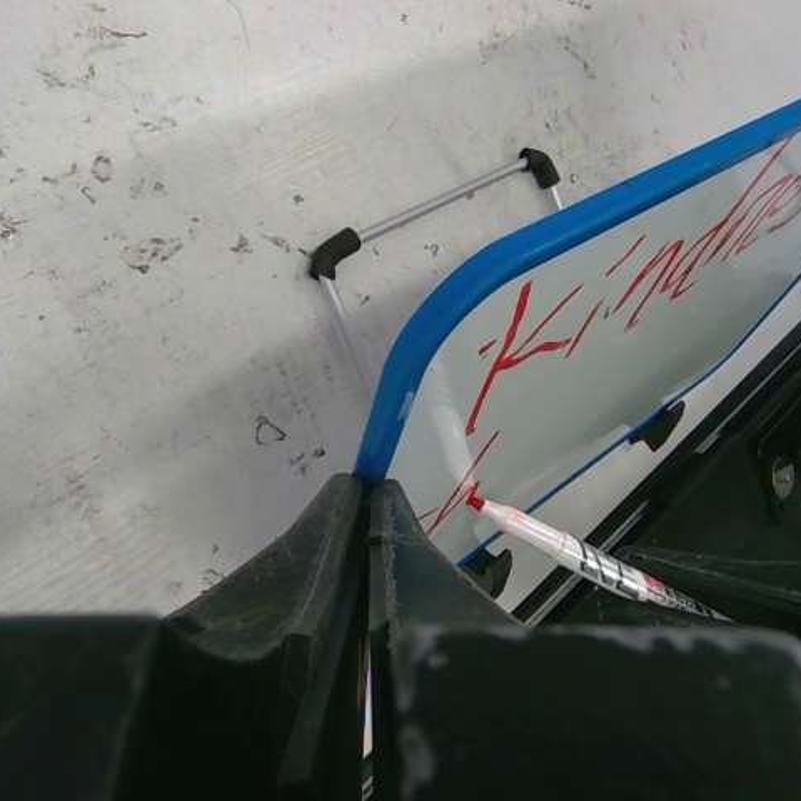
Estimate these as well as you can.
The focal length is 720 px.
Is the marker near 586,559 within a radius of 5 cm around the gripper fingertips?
no

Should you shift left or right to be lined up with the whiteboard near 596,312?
The answer is right.

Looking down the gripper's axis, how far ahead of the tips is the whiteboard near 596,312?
Something like 4.1 cm.

